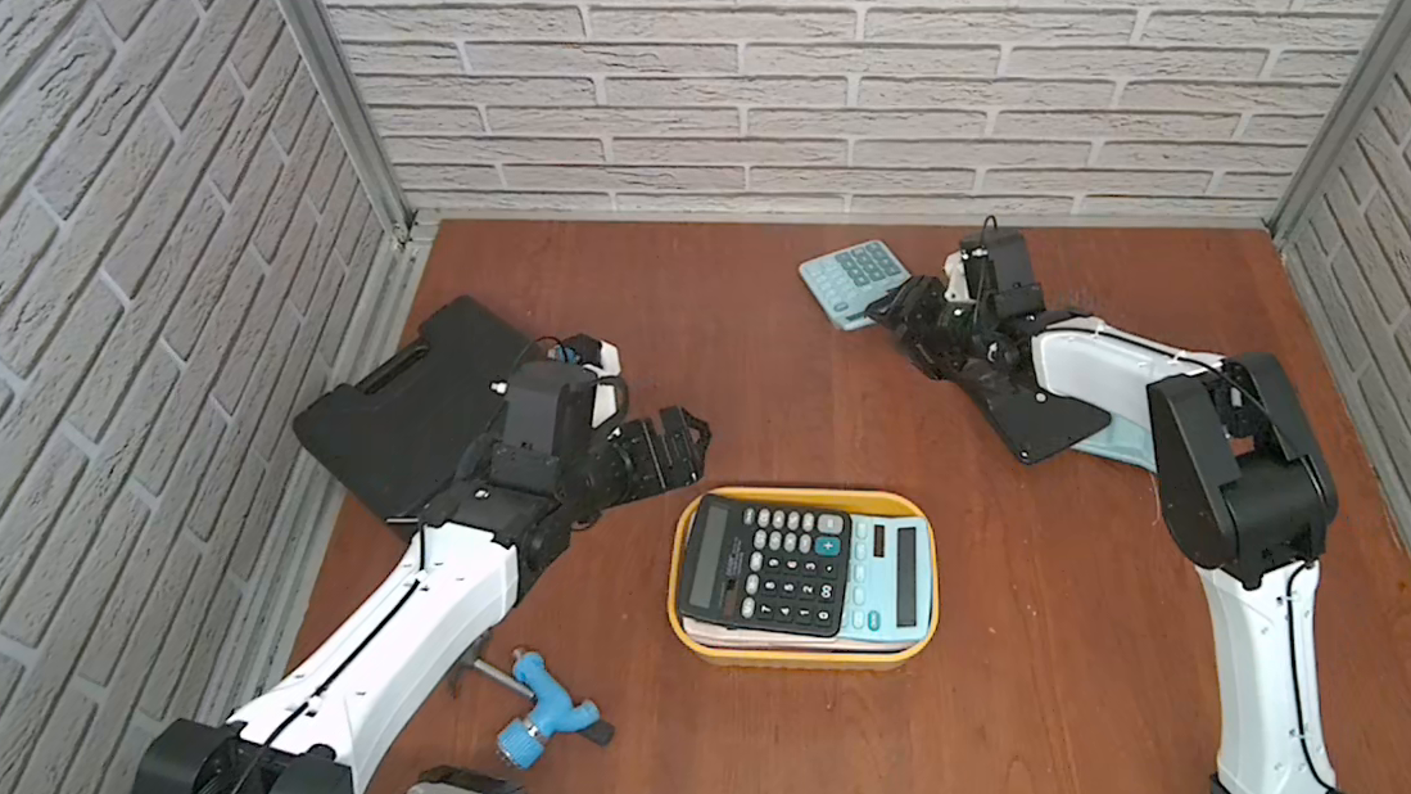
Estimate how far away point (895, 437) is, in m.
1.027
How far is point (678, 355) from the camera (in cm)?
109.5
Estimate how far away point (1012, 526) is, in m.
0.960
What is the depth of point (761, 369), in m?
1.088
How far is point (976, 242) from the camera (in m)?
0.869
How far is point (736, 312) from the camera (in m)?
1.135
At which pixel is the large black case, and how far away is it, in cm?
(390, 432), 96.5 cm
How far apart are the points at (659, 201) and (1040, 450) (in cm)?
59.8
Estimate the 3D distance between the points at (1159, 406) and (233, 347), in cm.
84.3
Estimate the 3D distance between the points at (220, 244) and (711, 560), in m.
0.554
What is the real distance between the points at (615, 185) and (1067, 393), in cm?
69.4
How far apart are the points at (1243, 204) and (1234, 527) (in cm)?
79.3
